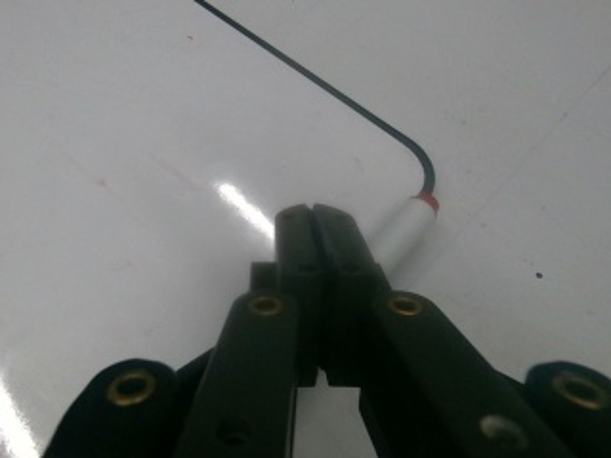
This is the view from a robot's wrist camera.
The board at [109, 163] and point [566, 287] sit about 15.4 cm from each other.
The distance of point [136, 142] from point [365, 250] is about 9.9 cm.
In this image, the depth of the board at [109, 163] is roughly 13.8 cm.
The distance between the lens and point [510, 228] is 14.4 cm.
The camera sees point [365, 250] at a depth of 8.4 cm.
